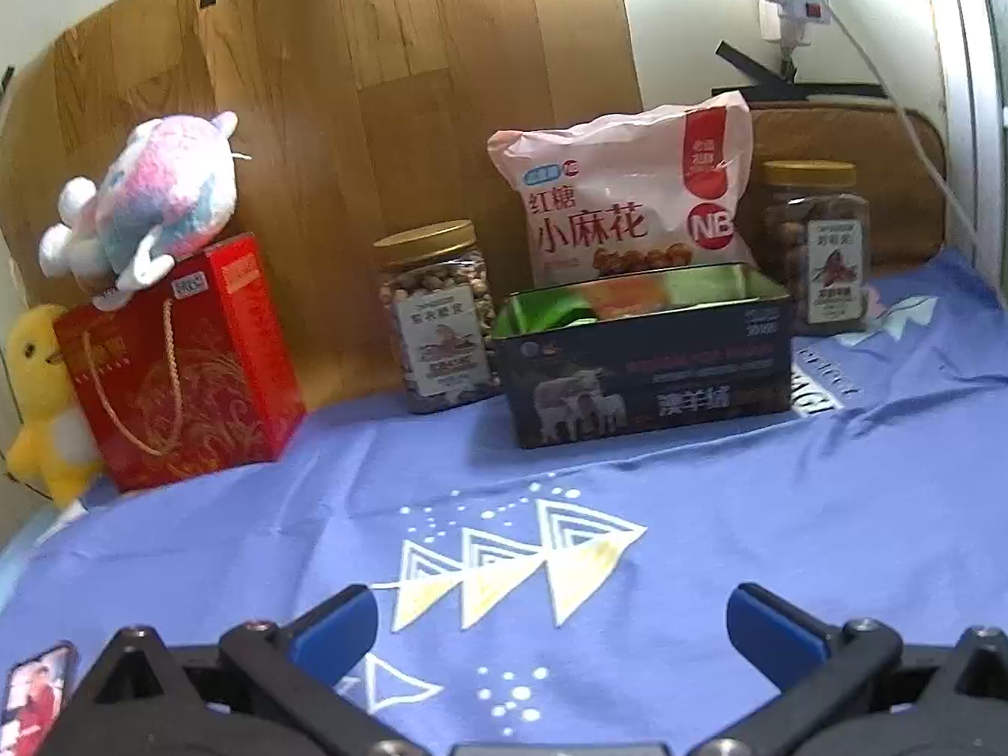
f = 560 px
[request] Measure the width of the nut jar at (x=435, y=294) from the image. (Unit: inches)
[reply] 3.5 inches
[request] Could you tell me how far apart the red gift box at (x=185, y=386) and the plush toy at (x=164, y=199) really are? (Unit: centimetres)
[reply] 16.6 centimetres
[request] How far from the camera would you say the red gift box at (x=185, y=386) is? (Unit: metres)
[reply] 0.409 metres
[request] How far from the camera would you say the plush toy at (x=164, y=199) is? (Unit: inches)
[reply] 12.5 inches
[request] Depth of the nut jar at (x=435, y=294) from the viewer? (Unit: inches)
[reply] 17.4 inches
